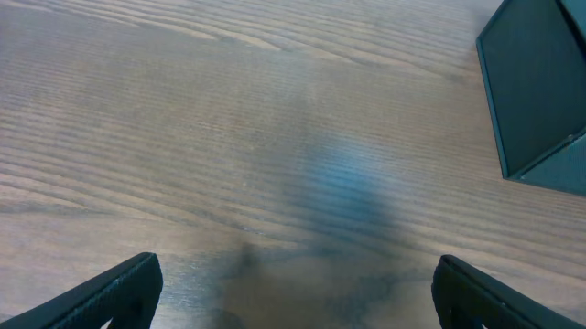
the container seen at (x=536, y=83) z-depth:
217 millimetres
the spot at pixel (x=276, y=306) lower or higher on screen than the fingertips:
lower
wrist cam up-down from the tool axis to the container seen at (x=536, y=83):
31 millimetres up
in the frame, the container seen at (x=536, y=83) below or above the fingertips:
above
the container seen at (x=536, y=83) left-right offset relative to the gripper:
179 millimetres right
